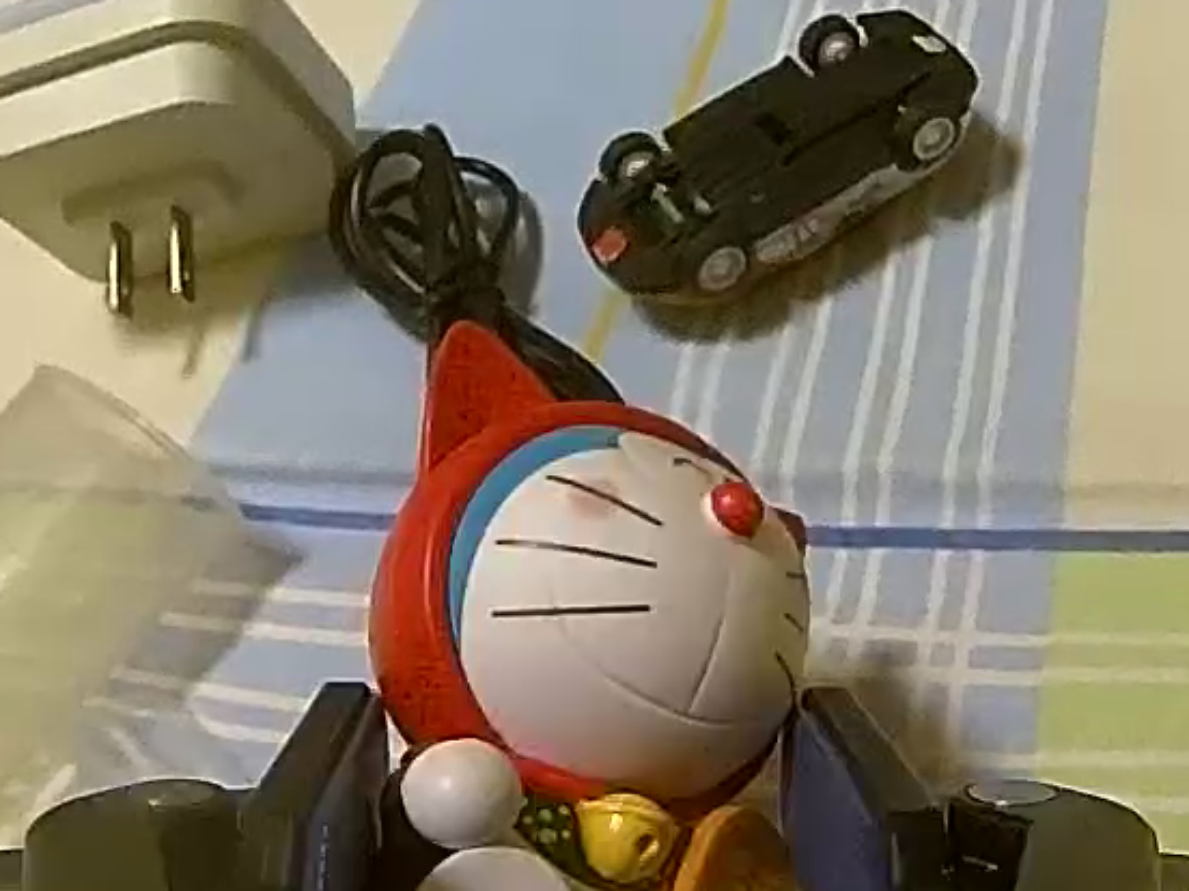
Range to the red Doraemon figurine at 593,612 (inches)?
5.1

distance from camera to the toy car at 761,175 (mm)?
247

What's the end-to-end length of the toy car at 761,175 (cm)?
6.6

